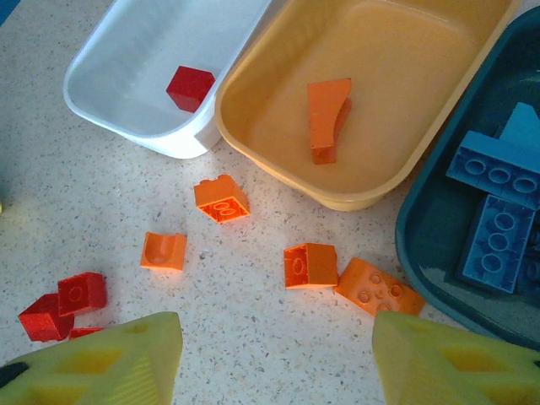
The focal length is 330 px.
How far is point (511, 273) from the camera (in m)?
0.221
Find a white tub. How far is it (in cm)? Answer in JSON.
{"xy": [116, 79], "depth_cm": 35.9}
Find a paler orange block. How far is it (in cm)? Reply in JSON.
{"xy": [220, 198], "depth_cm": 25.9}
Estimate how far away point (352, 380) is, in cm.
24.3
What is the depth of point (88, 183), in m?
0.351
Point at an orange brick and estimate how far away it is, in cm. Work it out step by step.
Position in the image: (374, 290)
Edges: (369, 312), (391, 276)
Apparent span = sqrt((391 - 369)**2 + (312 - 276)**2) = 42 px
Real span ~ 3.1 cm
Distance = focal length * real span / apparent span = 330 * 3.1 / 42 = 24.4 cm
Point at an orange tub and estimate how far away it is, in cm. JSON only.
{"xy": [411, 54], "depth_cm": 31.2}
